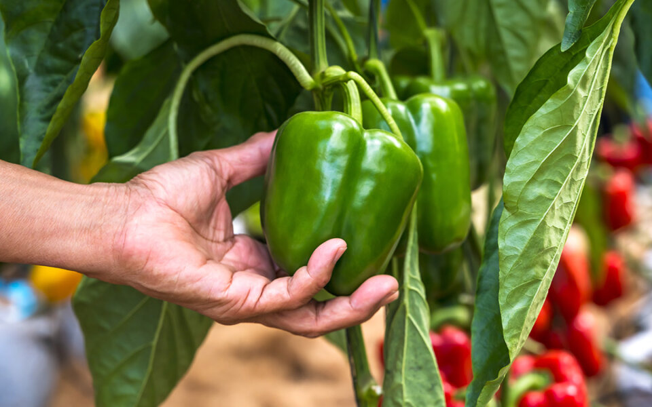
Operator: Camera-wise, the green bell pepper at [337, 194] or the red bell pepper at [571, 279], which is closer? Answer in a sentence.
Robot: The green bell pepper is nearer the lens.
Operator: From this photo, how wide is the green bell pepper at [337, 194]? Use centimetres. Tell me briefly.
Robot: Somewhere near 7.3 cm.
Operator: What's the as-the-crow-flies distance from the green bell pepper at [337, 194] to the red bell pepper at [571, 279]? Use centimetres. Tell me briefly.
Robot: 52.5 cm or so.
